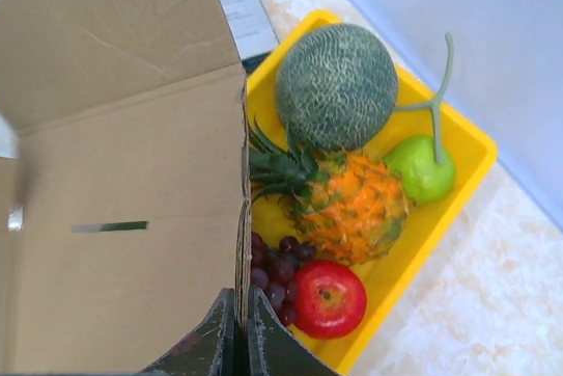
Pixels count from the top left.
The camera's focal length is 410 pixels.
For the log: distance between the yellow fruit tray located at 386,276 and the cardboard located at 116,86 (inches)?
11.9in

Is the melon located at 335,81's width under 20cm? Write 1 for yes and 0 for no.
1

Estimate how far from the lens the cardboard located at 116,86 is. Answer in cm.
20.5cm

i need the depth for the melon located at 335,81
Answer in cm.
34.9cm

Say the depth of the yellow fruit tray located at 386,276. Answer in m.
0.401m

